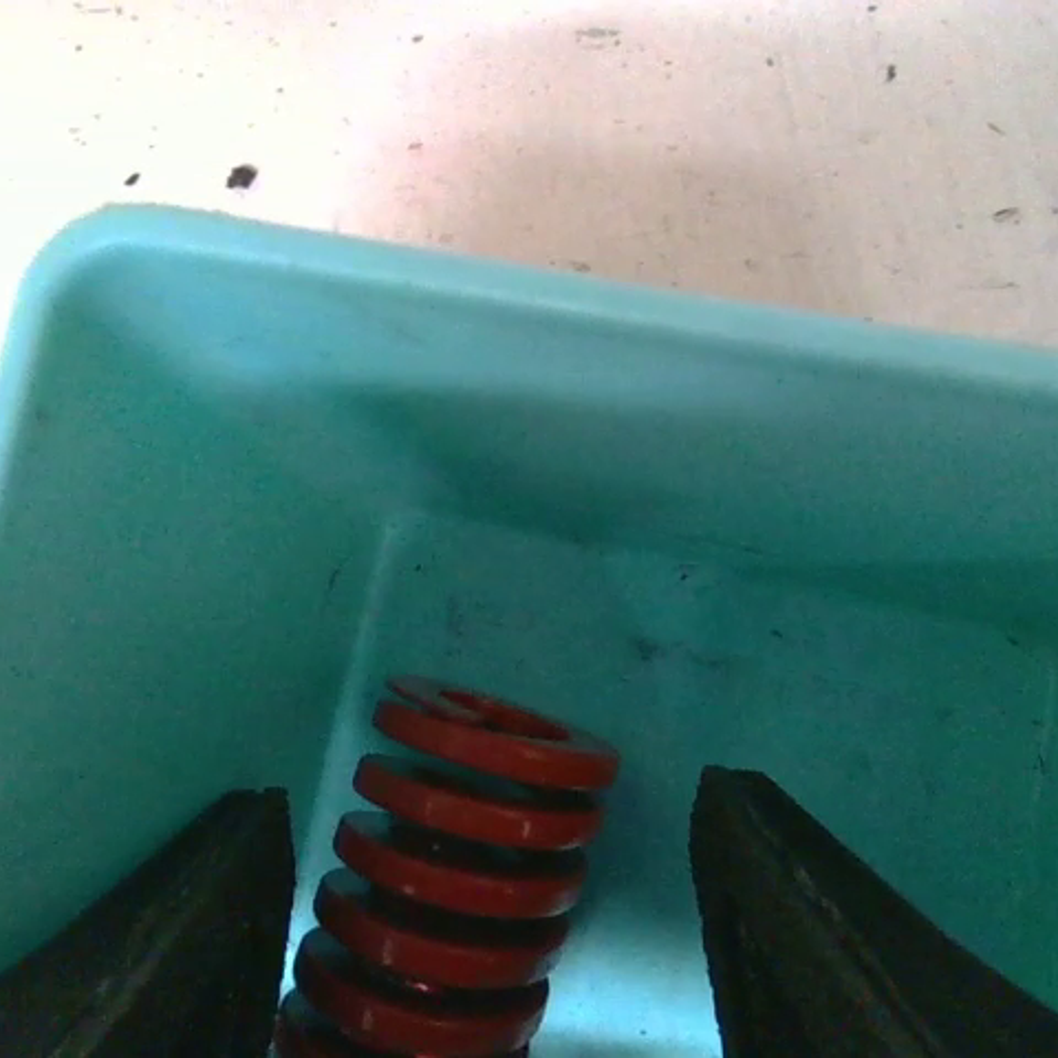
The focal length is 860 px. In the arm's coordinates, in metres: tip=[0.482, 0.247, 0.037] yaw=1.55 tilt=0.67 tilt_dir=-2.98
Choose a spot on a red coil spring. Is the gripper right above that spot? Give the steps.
Red coil spring: at (466, 849)
Spot straight below the gripper: (478, 820)
Error right in the image: about -0.001 m
Error up in the image: about -0.003 m
Image right, in the arm's axes = (cos(yaw), sin(yaw)) = (cos(1.55), sin(1.55)) = (0.021, 1.000)
Image up, in the arm's axes = (-sin(yaw), cos(yaw)) = (-1.000, 0.021)
Move = error right * image right + error up * image up = -0.001 * (0.021, 1.000) + (-0.003) * (-1.000, 0.021) = (0.003, -0.001) m
Target = tip + move = (0.482, 0.247) + (0.003, -0.001) = (0.485, 0.246) m
Length of the move = sqrt(0.003^2 + (-0.001)^2) = 0.003 m
Lined up (within 0.02 m)? 0.003 < 0.02, so yes
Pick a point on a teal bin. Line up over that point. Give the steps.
Teal bin: at (168, 441)
Spot straight below the gripper: (478, 820)
Error right in the image: about -0.022 m
Error up in the image: about 0.035 m
Image right, in the arm's axes = (cos(yaw), sin(yaw)) = (cos(1.55), sin(1.55)) = (0.021, 1.000)
Image up, in the arm's axes = (-sin(yaw), cos(yaw)) = (-1.000, 0.021)
Move = error right * image right + error up * image up = -0.022 * (0.021, 1.000) + 0.035 * (-1.000, 0.021) = (-0.035, -0.021) m
Target = tip + move = (0.482, 0.247) + (-0.035, -0.021) = (0.447, 0.226) m
Length of the move = sqrt((-0.035)^2 + (-0.021)^2) = 0.041 m
Lined up before moving (within 0.02 m)? 0.041 >= 0.02, so no
